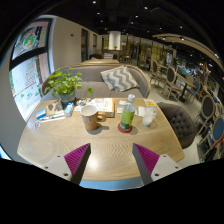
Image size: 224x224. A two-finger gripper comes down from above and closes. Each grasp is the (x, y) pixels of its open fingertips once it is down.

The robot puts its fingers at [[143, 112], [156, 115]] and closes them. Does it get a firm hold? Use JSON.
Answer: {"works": true}

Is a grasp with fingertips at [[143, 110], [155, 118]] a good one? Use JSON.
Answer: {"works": true}

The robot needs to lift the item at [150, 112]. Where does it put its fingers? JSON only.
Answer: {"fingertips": [[144, 110], [156, 116]]}

